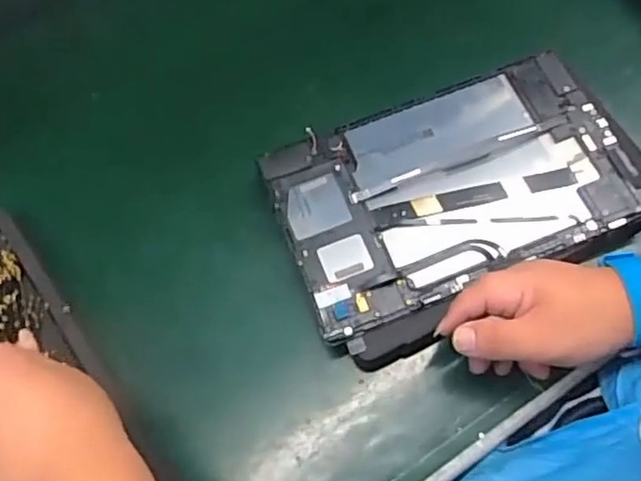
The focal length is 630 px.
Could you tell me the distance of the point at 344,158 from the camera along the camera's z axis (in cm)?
44.8

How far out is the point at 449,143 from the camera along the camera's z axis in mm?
446

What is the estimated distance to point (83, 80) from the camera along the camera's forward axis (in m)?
0.538

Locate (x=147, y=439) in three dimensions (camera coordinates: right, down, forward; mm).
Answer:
(-107, 124, 399)

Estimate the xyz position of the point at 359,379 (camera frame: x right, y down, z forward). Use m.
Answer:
(0.026, 0.090, 0.408)

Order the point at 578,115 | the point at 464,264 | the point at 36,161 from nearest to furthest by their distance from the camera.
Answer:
the point at 464,264
the point at 578,115
the point at 36,161

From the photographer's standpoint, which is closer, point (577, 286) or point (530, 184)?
point (577, 286)

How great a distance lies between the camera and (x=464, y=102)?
0.460 metres

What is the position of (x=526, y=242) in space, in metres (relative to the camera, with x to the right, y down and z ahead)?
(0.135, 0.001, 0.404)

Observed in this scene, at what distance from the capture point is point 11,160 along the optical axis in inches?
19.41

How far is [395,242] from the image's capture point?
0.422 meters

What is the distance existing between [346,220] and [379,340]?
0.284ft

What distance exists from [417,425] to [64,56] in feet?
1.378

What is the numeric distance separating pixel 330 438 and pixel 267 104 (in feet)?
0.916

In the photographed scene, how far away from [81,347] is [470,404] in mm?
254

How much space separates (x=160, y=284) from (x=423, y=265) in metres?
0.183

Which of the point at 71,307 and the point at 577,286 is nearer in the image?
the point at 577,286

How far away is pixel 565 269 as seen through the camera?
36.8 centimetres

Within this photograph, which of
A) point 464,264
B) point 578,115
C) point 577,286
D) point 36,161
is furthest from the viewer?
point 36,161

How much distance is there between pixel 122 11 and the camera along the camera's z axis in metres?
0.579

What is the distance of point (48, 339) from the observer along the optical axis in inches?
16.86

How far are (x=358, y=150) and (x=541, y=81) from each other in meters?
0.147
